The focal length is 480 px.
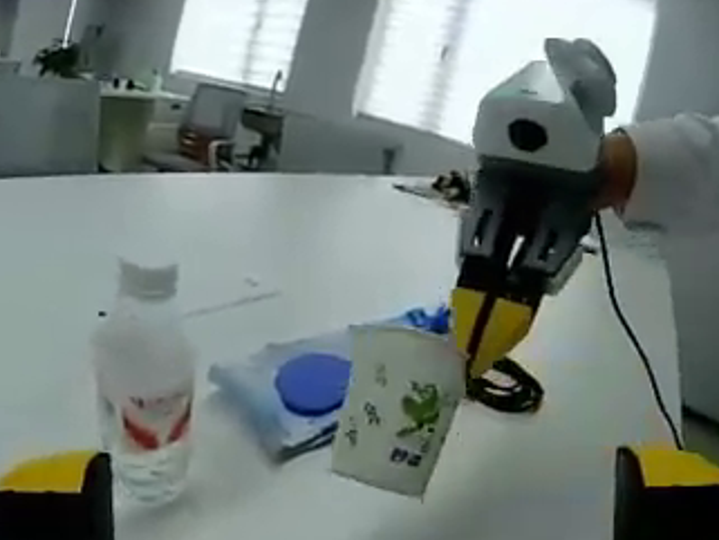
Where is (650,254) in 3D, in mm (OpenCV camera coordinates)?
(1513, -66, 2121)

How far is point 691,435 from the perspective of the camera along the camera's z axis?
191.2 centimetres

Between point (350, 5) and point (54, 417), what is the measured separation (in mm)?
3254

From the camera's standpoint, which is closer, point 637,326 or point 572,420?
point 572,420

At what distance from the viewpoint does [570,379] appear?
598 millimetres

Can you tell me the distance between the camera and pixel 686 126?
30.1cm

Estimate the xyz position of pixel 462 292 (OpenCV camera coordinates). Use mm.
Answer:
(60, 13, 270)

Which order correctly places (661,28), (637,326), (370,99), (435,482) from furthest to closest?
1. (370,99)
2. (661,28)
3. (637,326)
4. (435,482)

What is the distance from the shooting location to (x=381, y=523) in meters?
0.316

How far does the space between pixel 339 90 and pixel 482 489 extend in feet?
10.010

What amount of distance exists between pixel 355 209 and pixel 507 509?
0.941 m

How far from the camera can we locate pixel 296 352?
484mm

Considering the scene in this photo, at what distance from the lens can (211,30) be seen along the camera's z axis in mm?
3806

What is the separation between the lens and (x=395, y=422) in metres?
0.224

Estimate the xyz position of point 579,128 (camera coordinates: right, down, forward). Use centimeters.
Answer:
(12.0, -7.6, 23.0)

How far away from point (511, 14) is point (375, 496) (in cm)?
274.4

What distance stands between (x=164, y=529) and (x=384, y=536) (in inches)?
6.05

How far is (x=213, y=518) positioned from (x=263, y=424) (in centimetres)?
10.3

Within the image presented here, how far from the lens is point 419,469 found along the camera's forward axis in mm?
222

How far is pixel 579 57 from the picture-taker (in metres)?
0.232

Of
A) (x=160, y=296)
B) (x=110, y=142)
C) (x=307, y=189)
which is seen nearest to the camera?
(x=160, y=296)

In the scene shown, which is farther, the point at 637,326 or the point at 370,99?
the point at 370,99

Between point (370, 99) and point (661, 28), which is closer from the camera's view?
point (661, 28)
